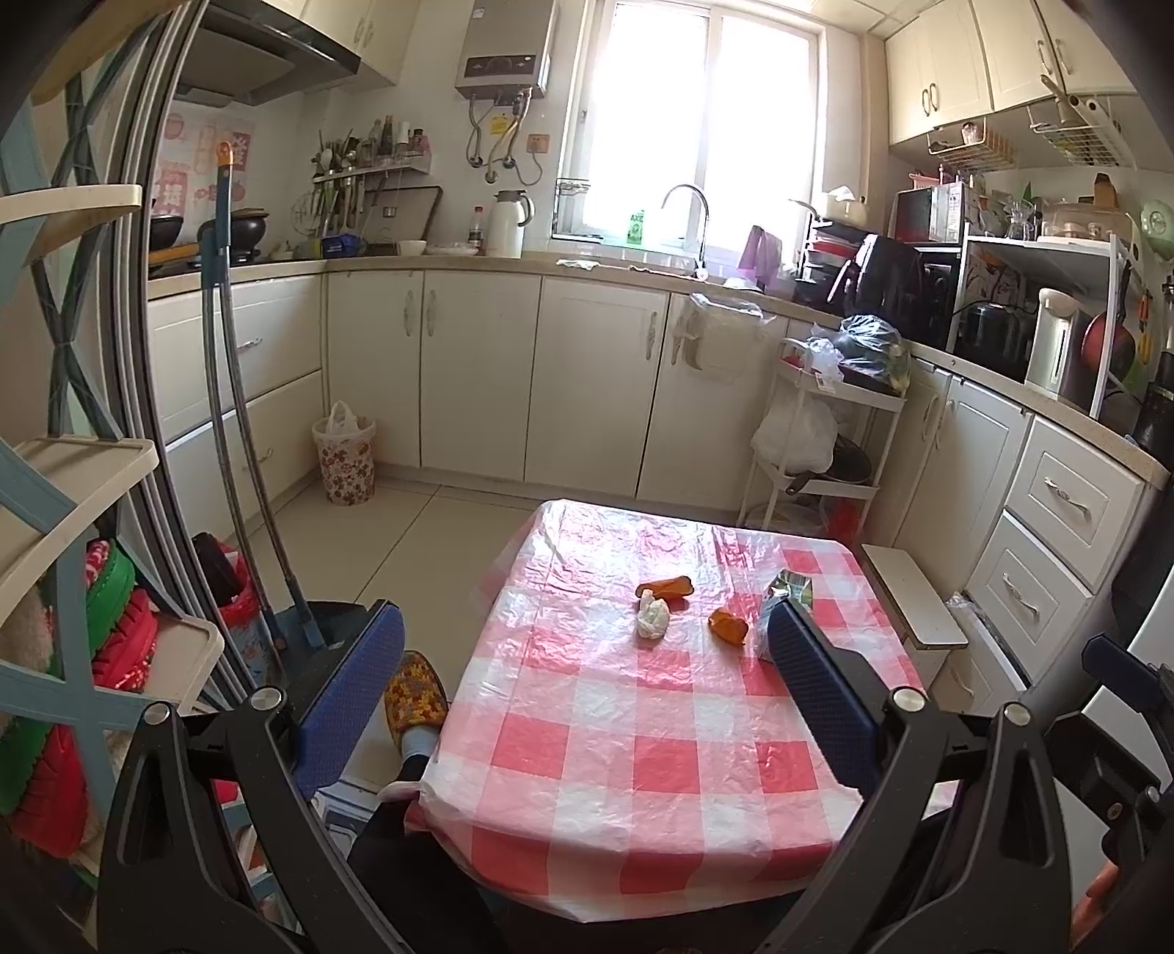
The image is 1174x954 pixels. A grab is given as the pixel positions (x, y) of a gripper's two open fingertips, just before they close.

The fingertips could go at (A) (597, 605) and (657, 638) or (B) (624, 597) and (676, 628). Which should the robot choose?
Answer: B

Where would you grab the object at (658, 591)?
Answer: [[630, 591], [674, 612]]

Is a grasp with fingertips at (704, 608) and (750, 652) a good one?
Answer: Yes

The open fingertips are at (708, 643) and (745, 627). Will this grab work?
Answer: Yes

